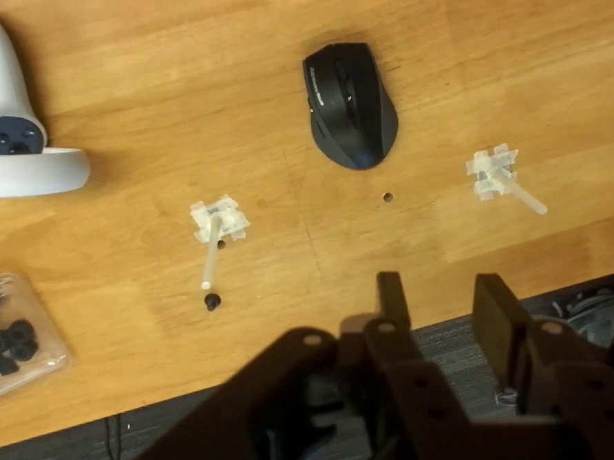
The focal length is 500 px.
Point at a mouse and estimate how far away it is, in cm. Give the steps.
Position in the image: (350, 102)
Edges: (323, 48), (372, 167)
Apparent size = sqrt((372 - 323)**2 + (167 - 48)**2) = 129 px
Physical size ~ 10.2 cm
Depth = focal length * physical size / apparent size = 500 * 10.2 / 129 = 39.5 cm
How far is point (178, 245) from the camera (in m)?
0.461
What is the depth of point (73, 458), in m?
1.535
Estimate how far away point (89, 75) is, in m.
0.392
